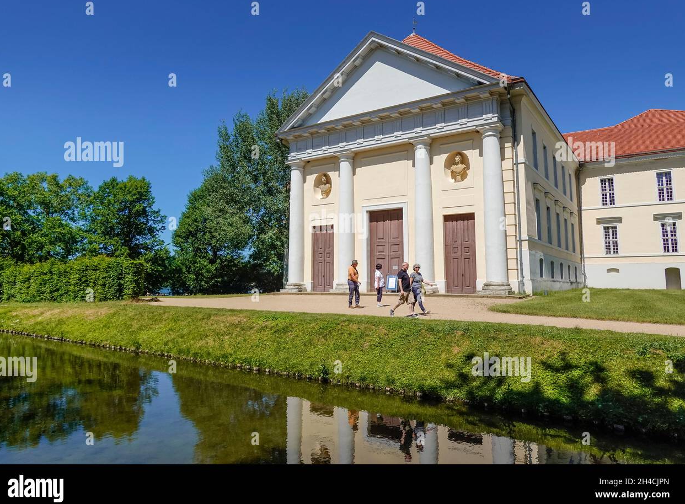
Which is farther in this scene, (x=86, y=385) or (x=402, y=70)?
(x=402, y=70)

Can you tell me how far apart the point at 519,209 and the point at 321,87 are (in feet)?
46.5

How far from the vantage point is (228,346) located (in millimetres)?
11735

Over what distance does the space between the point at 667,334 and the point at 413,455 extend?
22.7ft

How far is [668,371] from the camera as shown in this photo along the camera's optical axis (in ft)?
23.3

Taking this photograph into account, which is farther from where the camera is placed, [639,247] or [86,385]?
[639,247]

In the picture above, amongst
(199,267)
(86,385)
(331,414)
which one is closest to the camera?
(331,414)

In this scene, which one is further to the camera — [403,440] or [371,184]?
[371,184]

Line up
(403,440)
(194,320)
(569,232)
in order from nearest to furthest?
(403,440) < (194,320) < (569,232)

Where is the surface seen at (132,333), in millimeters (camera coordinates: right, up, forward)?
(-7248, -2808, 14590)

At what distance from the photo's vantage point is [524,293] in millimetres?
21032

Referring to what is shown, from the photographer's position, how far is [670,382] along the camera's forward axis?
690cm

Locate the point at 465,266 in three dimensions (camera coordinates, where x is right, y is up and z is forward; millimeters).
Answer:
(6546, -748, 22691)

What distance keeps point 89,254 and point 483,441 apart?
39.8m

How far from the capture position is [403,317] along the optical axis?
39.1ft

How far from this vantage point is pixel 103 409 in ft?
24.1

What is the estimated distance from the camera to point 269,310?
50.2 feet

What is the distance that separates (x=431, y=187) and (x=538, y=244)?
6.63 metres

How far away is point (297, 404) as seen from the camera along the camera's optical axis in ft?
25.0

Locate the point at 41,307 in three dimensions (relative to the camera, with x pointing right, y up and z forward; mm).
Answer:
(-15519, -2852, 21702)

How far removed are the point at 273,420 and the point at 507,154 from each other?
19.8 meters

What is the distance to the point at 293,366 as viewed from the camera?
10.0 metres

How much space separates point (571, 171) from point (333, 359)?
3561cm
